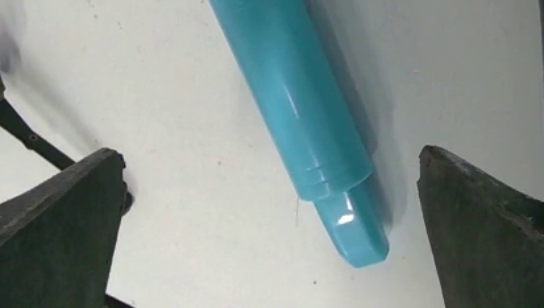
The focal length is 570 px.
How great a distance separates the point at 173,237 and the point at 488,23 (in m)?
0.201

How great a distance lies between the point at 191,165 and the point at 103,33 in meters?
0.083

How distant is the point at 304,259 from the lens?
0.895ft

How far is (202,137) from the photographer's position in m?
0.281

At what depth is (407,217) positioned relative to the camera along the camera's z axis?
0.774 ft

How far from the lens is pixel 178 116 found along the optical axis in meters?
0.284

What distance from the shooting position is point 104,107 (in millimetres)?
311

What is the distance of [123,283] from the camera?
0.356m

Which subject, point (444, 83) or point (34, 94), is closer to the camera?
point (444, 83)

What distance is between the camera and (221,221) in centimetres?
29.3

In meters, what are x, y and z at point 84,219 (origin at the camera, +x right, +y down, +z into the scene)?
(-0.038, 0.013, 0.117)

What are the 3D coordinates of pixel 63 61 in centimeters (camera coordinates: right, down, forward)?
(-11.7, -5.3, 31.6)

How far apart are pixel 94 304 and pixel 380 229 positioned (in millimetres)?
131

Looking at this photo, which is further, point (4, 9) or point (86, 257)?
point (4, 9)

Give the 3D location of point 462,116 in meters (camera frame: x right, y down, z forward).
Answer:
(0.070, -0.014, 0.208)

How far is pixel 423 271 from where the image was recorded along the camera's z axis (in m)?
0.241

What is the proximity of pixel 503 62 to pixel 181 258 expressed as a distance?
202 mm

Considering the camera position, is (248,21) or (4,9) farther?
(4,9)

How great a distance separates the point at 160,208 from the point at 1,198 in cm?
15.3

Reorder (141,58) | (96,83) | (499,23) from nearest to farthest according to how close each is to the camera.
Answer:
(499,23) → (141,58) → (96,83)

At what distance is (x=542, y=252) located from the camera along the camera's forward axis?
0.083 metres

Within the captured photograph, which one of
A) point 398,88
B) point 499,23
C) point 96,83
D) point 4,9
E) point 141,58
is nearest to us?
point 499,23

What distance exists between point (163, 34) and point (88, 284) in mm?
172
